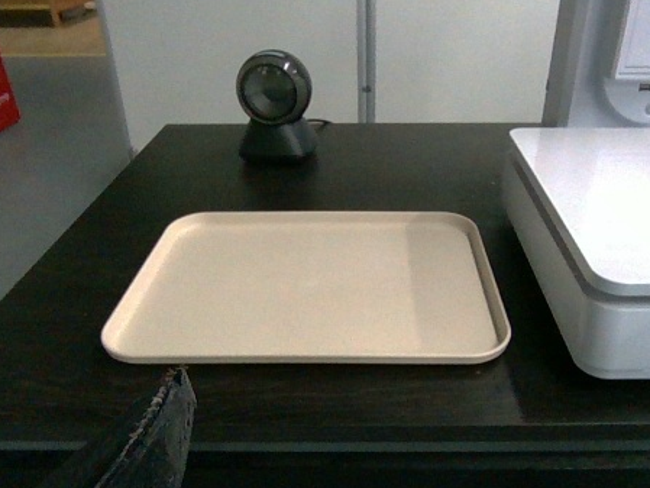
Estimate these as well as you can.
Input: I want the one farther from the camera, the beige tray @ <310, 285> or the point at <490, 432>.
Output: beige tray @ <310, 285>
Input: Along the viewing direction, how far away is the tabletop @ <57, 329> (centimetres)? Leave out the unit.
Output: 47.0
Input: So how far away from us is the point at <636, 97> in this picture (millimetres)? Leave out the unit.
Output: 602
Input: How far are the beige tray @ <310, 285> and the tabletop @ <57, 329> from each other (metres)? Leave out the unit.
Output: 0.201
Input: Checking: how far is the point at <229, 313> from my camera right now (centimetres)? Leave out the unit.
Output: 47.4
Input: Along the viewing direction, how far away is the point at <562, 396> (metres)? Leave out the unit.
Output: 0.373
